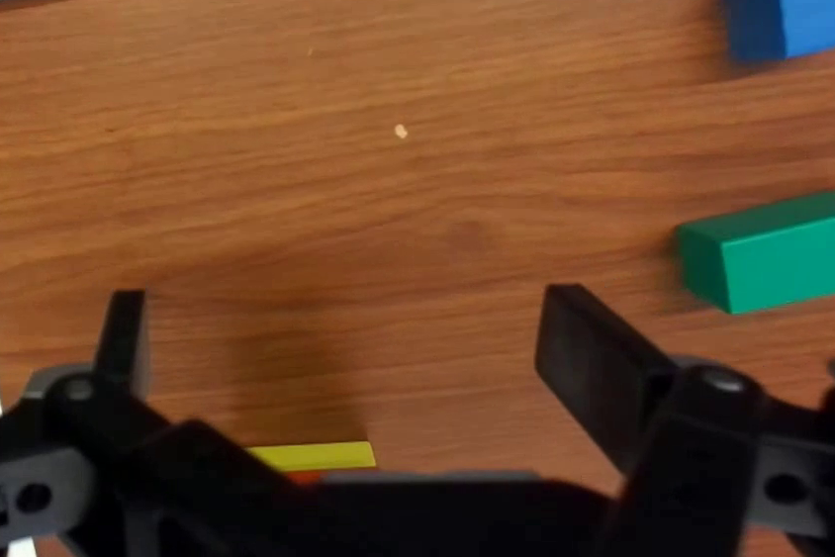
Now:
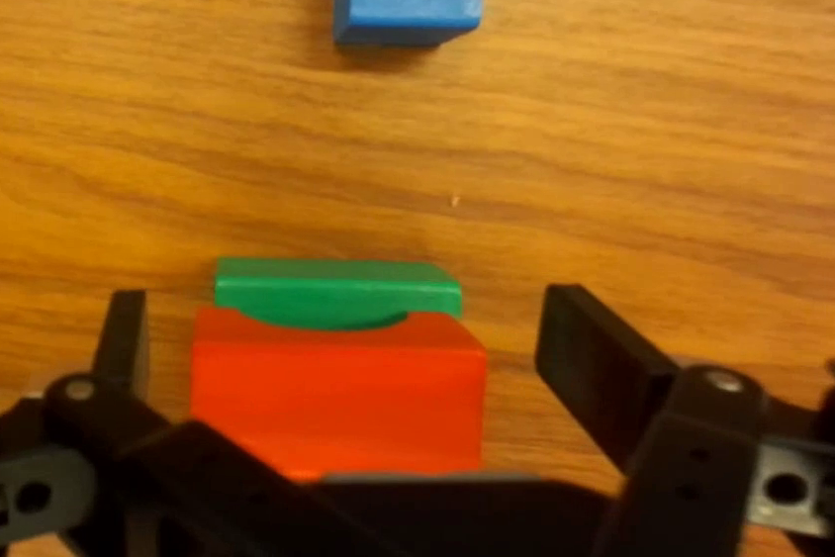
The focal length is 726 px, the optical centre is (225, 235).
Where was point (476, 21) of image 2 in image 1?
out of view
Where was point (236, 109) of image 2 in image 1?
[669, 123]
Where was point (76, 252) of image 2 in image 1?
[569, 248]
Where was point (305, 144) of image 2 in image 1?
[724, 133]
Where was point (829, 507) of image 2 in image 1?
on the gripper
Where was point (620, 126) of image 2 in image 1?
out of view
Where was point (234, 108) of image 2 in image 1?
[668, 122]
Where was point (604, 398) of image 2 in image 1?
on the gripper
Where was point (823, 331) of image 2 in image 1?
out of view
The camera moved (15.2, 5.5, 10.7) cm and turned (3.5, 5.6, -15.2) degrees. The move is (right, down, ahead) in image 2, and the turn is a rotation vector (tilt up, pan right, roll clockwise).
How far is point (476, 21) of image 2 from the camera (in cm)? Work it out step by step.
In image 1: out of view, so can't triangulate
Depth ≈ 17.4 cm
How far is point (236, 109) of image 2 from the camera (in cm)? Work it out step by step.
In image 1: (669, 123)
Lens distortion: small
Without the rotation = (669, 123) rotated by (-3.5, -5.6, 15.2) degrees = (583, 277)
Shift in x = 583 − 236 = 347 px
Pixels from centre = 583 − 225 = 358 px
Depth = (focal length × move right − pixels from centre × move ahead) ÷ shift = (726 × 15.2 − 358 × 10.7) ÷ 347 = (11035.2 − 3830.6) ÷ 347 = 7204.6 ÷ 347 = 20.8 cm
